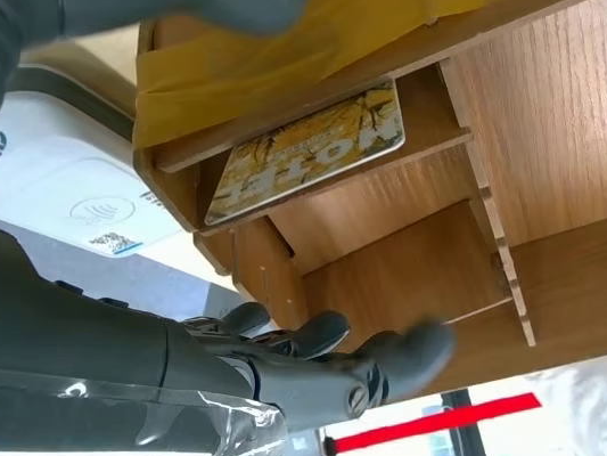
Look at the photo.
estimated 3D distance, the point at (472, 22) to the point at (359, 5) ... 33 millimetres
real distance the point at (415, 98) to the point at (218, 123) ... 64 millimetres
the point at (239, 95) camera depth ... 155 millimetres
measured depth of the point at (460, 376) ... 240 millimetres
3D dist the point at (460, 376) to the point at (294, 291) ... 93 millimetres
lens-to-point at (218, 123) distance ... 156 millimetres
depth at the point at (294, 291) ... 253 millimetres
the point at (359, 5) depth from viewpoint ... 141 millimetres
